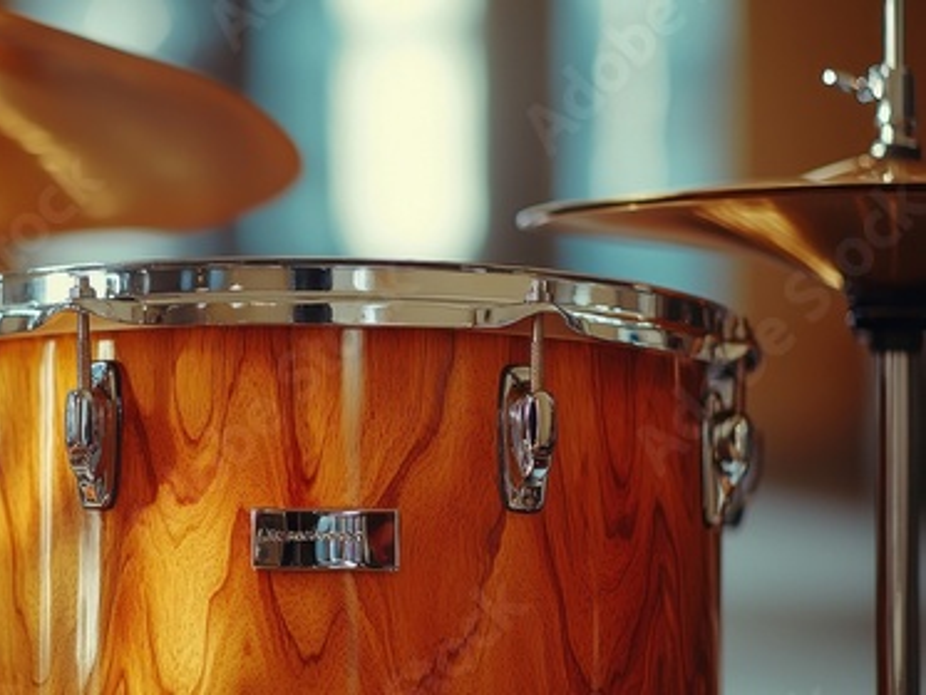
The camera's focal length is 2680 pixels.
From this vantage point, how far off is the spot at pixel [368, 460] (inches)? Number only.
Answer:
43
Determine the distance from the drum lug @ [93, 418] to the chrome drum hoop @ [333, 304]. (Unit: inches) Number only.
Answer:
4
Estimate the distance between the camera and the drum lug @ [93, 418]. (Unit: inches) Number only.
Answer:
43
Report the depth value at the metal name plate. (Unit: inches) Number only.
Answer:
43
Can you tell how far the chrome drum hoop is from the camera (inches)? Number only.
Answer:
43
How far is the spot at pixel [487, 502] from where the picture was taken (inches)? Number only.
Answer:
44
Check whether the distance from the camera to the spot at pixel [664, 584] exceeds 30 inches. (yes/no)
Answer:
yes
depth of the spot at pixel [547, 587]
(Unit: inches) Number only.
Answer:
44
